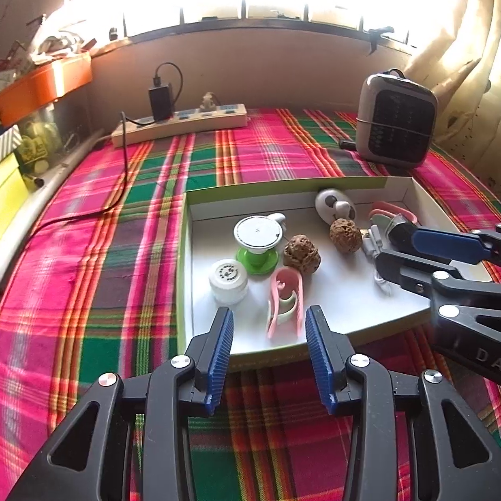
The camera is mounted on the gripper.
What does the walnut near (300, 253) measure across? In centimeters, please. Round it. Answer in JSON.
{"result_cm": 3}

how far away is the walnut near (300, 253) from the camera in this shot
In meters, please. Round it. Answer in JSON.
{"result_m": 0.17}

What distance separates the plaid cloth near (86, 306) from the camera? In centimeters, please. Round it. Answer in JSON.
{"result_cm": 16}

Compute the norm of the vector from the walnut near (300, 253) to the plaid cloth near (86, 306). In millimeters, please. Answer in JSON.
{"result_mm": 179}

